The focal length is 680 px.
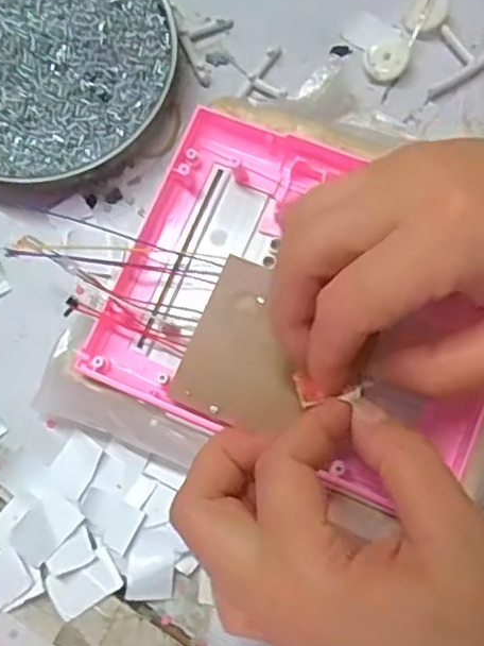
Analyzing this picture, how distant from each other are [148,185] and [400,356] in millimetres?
175

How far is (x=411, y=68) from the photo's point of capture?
13.91 inches

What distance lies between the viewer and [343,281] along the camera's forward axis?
0.209m

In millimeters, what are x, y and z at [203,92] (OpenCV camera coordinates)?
(-20, -121, 357)

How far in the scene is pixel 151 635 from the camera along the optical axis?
0.959ft

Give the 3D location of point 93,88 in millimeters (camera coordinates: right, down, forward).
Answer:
(-76, -120, 349)

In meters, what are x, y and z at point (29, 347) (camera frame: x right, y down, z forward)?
(-0.104, 0.012, 0.335)

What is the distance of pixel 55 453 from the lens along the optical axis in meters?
0.321

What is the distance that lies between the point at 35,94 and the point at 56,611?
250 millimetres

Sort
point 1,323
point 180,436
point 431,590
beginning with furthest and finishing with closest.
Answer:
point 1,323, point 180,436, point 431,590

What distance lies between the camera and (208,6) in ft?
1.194

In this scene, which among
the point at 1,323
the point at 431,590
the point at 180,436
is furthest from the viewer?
the point at 1,323

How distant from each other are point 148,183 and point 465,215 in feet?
0.637

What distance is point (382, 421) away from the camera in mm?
232

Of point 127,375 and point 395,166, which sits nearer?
point 395,166

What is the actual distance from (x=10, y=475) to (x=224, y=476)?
13.5 cm

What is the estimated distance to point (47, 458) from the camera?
32.0 cm

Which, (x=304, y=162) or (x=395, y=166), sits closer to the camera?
(x=395, y=166)

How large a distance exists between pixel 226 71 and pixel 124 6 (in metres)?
0.060

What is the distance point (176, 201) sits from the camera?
0.313 m

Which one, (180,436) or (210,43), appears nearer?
(180,436)

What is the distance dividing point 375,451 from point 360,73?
0.217 metres

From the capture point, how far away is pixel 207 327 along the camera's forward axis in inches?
11.56
